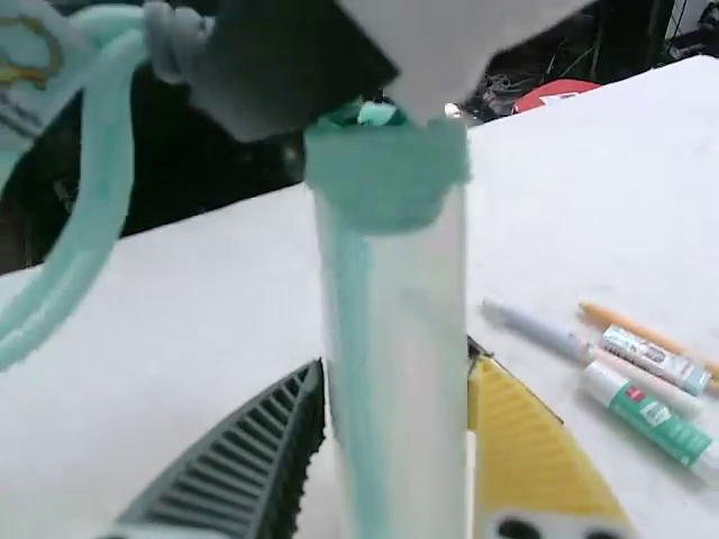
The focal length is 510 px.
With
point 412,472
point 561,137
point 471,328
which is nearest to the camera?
point 412,472

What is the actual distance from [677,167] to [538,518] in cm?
47.0

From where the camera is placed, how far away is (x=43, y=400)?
33.8 centimetres

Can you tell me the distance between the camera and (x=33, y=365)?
362 millimetres

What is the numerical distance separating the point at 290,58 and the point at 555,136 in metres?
0.48

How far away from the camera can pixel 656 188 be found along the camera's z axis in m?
0.43

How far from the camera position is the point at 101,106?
119 mm

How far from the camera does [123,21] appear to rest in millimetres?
115

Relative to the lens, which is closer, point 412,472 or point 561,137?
point 412,472

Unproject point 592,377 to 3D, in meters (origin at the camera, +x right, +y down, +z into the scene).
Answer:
(0.135, 0.062, 0.296)

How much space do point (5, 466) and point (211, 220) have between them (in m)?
0.24

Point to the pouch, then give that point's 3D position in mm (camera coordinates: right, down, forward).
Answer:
(393, 359), at (8, 21, 116)

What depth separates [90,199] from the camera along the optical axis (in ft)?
0.41

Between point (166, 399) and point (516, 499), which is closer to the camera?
point (516, 499)

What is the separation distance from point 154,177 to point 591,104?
545 mm

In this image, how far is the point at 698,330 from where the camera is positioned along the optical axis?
32.5 centimetres

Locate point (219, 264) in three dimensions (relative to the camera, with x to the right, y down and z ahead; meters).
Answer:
(-0.117, -0.005, 0.420)

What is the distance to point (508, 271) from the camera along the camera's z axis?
0.38 metres
